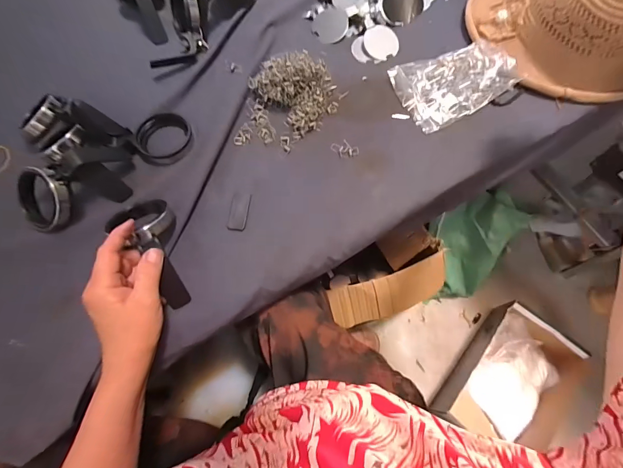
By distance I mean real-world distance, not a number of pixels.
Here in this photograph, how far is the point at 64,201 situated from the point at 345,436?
369 millimetres

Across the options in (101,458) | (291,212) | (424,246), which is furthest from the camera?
(424,246)

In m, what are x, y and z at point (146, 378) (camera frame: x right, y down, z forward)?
(-0.155, 0.136, 0.313)

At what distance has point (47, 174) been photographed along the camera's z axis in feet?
1.192

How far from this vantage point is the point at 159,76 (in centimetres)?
48.7

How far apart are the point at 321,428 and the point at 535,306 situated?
819 millimetres

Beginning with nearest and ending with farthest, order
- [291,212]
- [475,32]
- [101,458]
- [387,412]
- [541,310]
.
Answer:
[387,412] < [101,458] < [291,212] < [475,32] < [541,310]

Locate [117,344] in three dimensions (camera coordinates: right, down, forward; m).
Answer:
(-0.169, 0.096, 0.289)

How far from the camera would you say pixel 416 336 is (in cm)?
82.8

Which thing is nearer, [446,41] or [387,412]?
[387,412]

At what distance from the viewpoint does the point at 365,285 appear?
0.626 meters

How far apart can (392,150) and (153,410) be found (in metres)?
0.713

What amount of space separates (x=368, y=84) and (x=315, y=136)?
0.395 ft

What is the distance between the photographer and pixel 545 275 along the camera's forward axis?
910 mm

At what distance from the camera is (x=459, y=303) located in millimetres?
864

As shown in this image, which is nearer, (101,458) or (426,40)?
(101,458)

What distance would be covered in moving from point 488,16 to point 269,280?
0.503 m

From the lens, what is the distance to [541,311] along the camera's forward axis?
0.828m

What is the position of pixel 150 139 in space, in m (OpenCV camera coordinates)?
(-0.209, -0.122, 0.431)

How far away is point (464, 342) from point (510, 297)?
0.608 feet

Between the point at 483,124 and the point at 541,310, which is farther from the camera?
the point at 541,310

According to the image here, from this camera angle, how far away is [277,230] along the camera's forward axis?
15.71 inches

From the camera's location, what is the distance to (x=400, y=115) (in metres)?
0.462
